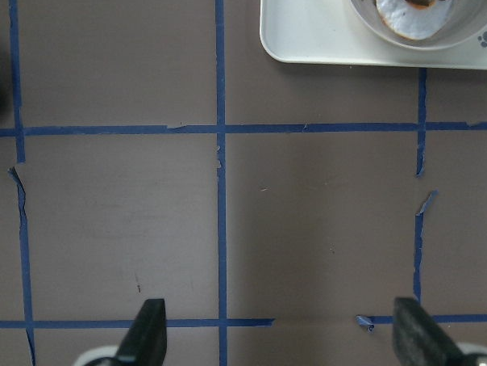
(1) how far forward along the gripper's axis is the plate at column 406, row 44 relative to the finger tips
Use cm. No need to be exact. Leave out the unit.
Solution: 30
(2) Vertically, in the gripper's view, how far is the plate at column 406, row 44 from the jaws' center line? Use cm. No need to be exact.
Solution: up 18
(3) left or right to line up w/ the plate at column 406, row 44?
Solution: right
